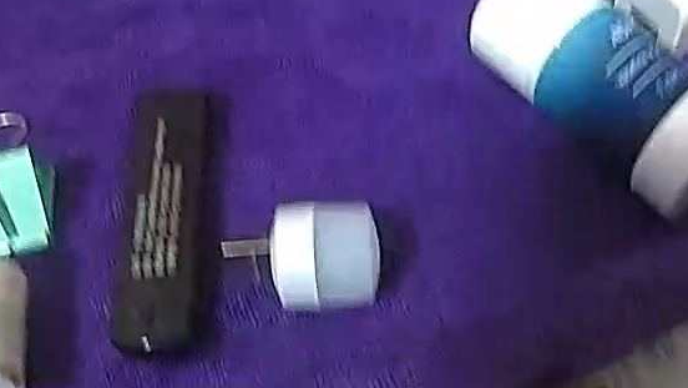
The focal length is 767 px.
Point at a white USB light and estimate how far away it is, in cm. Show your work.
Pixel: (324, 255)
Edge pixels: (302, 204), (302, 311)
Size in pixels = 311 - 204 = 107 px
True size ≈ 2.4 cm
Depth = focal length · true size / size in pixels = 767 · 2.4 / 107 = 17.2 cm
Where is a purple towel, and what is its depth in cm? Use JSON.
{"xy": [343, 53], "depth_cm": 22.5}
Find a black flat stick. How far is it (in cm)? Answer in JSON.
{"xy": [164, 222], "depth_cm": 18.3}
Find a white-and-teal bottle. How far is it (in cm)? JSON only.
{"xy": [612, 87], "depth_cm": 17.7}
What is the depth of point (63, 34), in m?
0.233
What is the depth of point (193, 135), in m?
0.196
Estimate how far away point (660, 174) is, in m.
0.175
